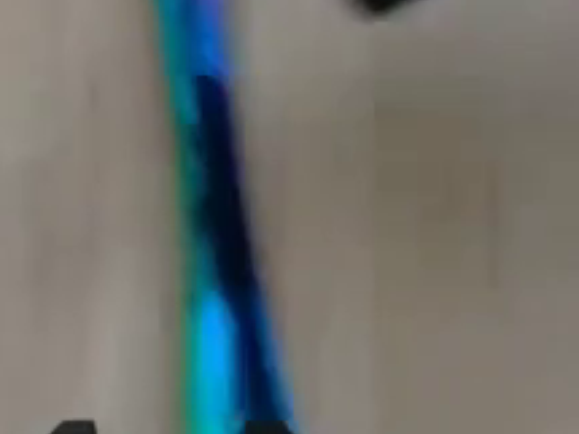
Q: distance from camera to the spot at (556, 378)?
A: 0.138 meters
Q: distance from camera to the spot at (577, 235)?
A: 0.151 meters
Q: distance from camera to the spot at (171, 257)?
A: 0.130 meters
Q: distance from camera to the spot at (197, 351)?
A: 0.124 meters
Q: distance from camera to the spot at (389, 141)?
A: 0.149 meters
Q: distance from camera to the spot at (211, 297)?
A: 0.128 meters
